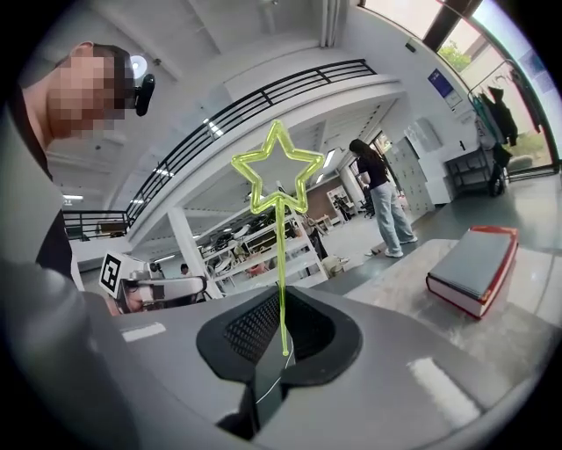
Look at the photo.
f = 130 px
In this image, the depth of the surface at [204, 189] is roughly 223 cm.
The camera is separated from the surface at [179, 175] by 198 cm.
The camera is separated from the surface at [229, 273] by 221 cm.
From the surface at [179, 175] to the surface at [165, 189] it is 47 cm.
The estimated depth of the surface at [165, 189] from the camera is 204 cm.
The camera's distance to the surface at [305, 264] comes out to 202 cm.
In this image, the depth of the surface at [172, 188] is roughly 205 cm.
